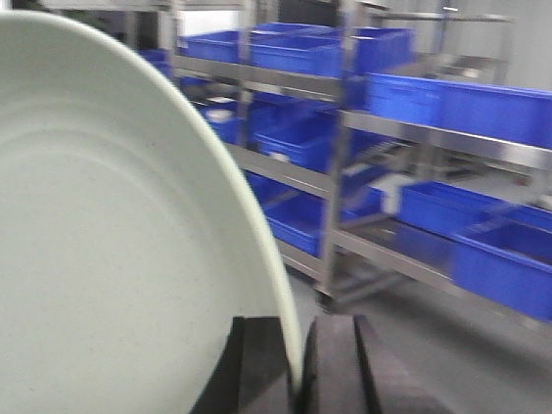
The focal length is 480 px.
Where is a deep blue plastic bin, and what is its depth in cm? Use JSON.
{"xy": [404, 98], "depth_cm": 187.3}
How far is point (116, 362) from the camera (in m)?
0.148
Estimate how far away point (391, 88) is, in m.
1.899
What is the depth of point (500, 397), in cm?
170.5
